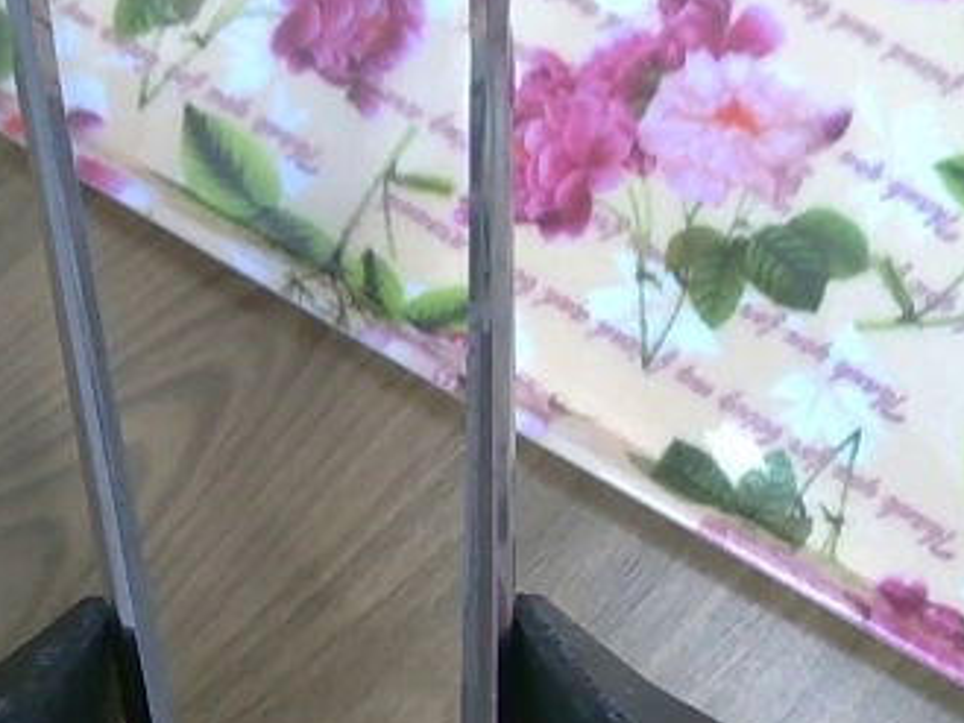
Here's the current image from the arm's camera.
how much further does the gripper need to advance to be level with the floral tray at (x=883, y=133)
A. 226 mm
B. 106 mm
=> B.
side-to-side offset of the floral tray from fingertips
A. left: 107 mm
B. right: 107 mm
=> B.
